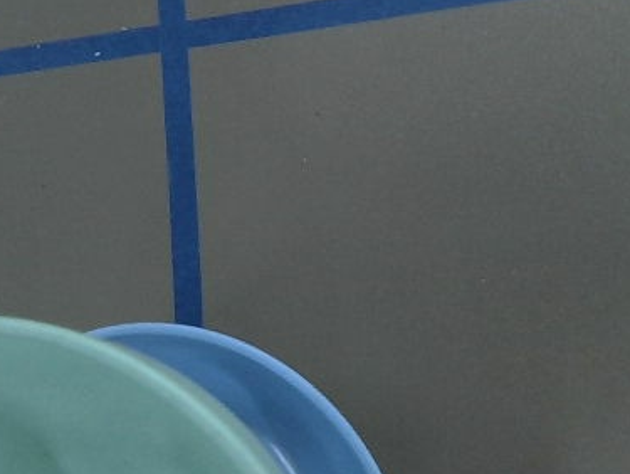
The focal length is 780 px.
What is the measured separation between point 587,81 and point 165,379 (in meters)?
0.161

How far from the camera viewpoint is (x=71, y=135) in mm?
275

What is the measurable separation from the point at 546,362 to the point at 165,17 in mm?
173

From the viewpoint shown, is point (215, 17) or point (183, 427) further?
point (215, 17)

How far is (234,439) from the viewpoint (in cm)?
18.7

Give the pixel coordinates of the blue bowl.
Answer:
(331, 469)

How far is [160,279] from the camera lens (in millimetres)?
265

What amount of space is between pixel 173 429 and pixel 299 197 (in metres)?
0.099

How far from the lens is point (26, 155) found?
0.907 feet

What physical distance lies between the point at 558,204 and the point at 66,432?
0.161 m

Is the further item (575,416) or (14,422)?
(575,416)

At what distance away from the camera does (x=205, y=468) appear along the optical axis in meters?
0.187

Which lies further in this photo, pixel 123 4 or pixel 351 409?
pixel 123 4

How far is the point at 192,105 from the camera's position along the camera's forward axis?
269 mm

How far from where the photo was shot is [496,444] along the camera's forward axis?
0.245 meters

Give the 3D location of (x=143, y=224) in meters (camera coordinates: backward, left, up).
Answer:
(-0.268, 0.060, 0.004)

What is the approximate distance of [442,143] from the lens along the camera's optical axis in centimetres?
25.5

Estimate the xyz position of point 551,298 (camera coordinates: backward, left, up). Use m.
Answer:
(-0.246, -0.074, -0.019)
